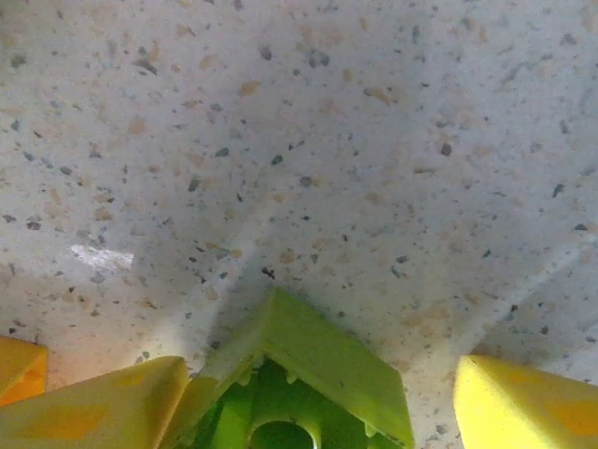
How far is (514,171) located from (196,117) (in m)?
0.058

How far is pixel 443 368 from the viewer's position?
91 mm

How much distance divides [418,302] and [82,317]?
0.070 meters

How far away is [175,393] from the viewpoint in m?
0.086

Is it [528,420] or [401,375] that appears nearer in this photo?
[528,420]

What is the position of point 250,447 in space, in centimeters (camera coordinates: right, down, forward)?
(-0.8, 3.9, 7.6)

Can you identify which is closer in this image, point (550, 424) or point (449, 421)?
point (550, 424)

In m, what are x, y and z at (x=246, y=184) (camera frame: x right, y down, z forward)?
(-0.010, -0.007, 0.081)

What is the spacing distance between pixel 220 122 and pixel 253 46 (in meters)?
0.014

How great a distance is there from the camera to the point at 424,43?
0.071m

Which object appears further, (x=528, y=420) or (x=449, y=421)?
(x=449, y=421)

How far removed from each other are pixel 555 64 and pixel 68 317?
0.346 feet

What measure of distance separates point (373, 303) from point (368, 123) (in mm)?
36

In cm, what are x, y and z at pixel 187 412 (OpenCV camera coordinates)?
(-1.9, 3.3, 7.6)

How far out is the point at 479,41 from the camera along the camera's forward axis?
0.070 m

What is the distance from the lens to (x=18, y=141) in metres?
0.082

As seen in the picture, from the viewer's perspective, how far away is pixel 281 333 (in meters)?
0.074

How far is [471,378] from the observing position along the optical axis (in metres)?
0.083

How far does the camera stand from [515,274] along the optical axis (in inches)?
3.26

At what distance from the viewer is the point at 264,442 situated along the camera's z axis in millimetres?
78
